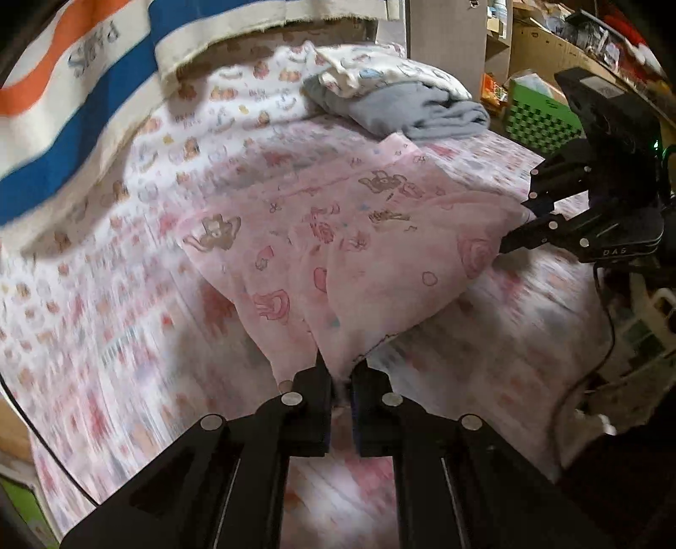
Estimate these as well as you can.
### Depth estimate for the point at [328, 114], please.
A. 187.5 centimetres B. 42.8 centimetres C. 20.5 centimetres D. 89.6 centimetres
B

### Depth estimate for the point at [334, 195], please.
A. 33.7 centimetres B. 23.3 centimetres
B

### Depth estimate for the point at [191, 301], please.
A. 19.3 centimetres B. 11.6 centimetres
A

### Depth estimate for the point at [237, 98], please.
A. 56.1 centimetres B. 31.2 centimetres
B

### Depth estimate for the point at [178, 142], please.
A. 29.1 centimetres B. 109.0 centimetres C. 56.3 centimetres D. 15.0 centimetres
A

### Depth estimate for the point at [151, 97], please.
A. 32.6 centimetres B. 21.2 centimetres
B

